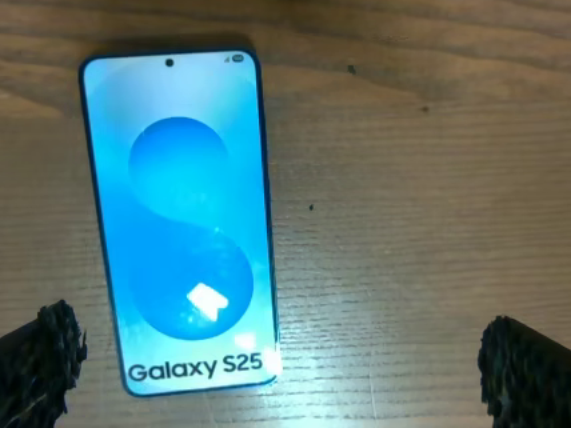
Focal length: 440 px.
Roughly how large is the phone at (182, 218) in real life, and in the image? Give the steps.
Real size ≈ 15.7 cm
Edges: (168, 54), (198, 390)
Size in the image = √((198 - 168)² + (390 - 54)²) = 337 px
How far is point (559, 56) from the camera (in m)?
0.210
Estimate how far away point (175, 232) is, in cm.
19.5
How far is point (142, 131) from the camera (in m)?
0.187
